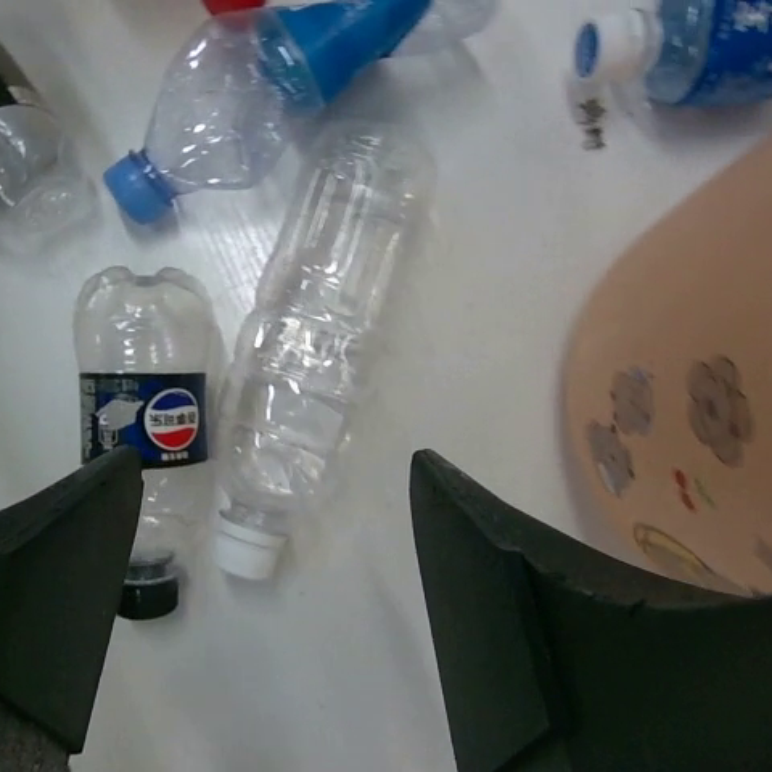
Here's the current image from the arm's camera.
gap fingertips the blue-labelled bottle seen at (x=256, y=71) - 21.5 cm
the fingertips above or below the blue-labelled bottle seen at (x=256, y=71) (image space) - below
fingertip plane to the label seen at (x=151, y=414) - 7.9 cm
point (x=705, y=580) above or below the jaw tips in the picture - below
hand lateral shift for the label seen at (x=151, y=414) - 5.6 cm left
